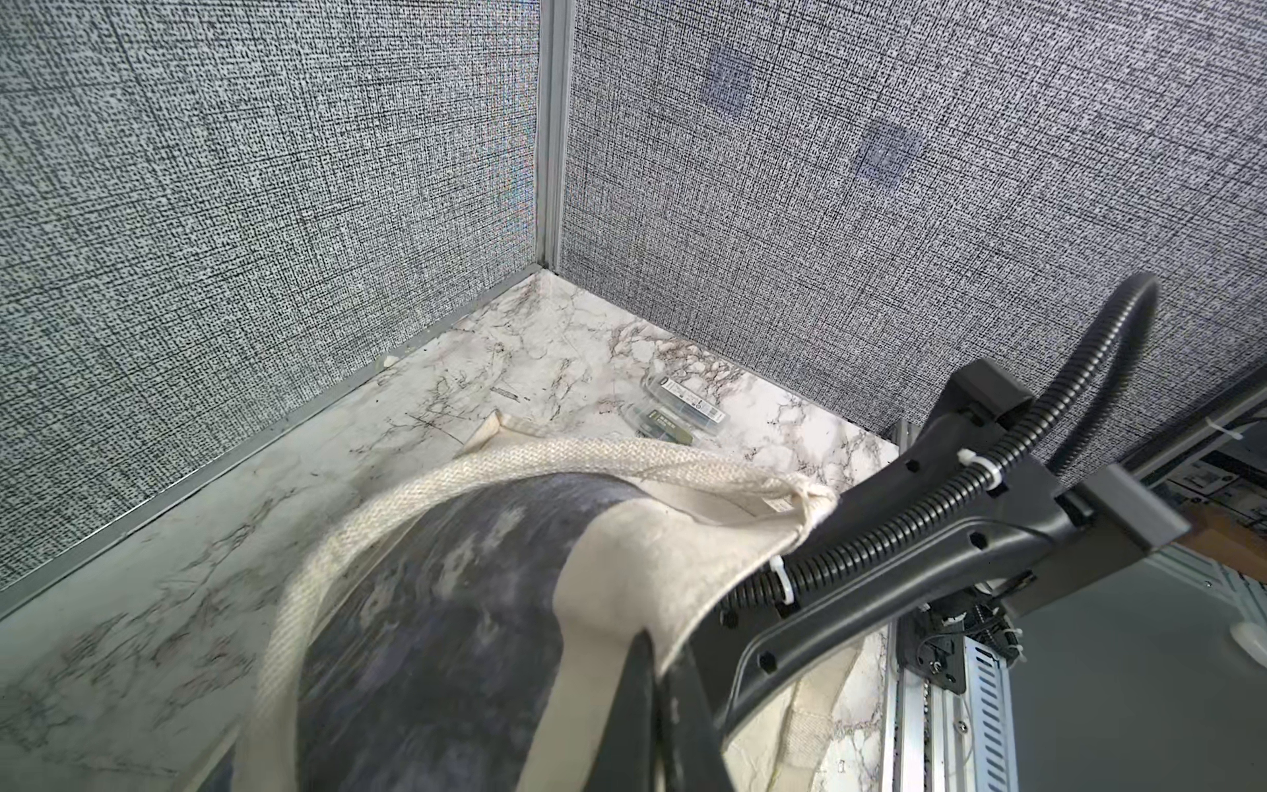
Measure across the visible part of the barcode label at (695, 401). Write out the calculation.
True size ≈ 10.8 cm
Edge pixels: (663, 380), (723, 420)
Size in pixels = √((723 - 663)² + (420 - 380)²) = 72 px
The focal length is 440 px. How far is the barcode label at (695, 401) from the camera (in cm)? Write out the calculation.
Depth = focal length · true size / size in pixels = 440 · 10.8 / 72 = 66.0 cm
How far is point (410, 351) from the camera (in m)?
0.608
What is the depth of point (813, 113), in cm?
56.4
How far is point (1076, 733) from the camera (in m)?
0.462
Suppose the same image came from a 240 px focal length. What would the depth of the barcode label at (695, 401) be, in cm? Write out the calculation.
Depth = focal length · true size / size in pixels = 240 · 10.8 / 72 = 36.0 cm
